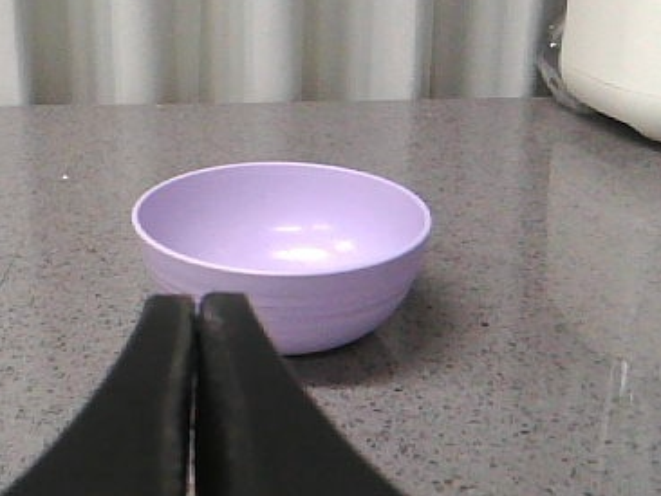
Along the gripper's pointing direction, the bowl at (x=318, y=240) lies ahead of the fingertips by 30.1 cm.
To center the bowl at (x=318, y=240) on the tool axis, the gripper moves 6.3 cm to the right and 14.0 cm down.
